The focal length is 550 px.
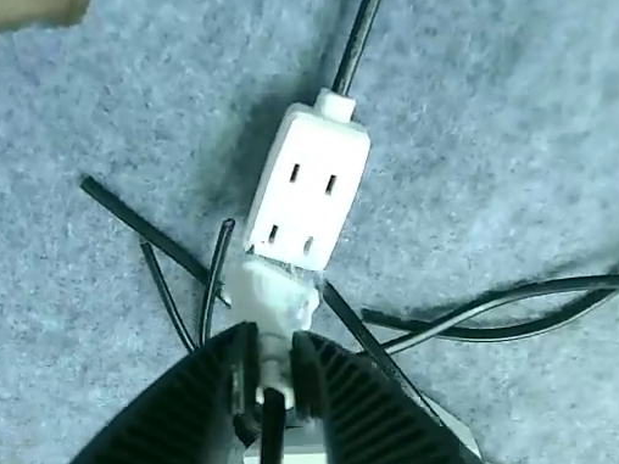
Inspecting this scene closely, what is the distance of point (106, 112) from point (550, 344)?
19.3cm

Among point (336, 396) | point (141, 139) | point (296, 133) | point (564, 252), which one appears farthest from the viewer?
point (564, 252)

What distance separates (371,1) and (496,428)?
188 mm

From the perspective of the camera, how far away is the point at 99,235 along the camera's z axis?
0.656 feet

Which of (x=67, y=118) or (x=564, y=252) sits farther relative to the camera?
(x=564, y=252)

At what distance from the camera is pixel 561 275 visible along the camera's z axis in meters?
0.21

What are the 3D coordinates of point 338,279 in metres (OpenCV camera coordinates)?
(0.011, 0.018, 0.211)

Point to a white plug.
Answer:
(273, 292)

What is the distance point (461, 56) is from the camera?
0.18 metres

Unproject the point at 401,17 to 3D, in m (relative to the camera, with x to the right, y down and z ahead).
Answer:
(0.029, -0.068, 0.173)

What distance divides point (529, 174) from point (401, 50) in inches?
2.56

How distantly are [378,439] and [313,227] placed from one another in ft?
0.30

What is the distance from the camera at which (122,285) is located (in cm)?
20.9

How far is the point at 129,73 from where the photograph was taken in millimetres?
177

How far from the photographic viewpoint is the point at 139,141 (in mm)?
186

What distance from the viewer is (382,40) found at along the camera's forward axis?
0.577 ft

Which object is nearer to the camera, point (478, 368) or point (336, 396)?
point (336, 396)

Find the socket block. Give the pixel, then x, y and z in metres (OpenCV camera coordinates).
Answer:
[310, 189], at (0.000, -0.013, 0.170)

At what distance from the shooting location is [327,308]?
21.6 centimetres
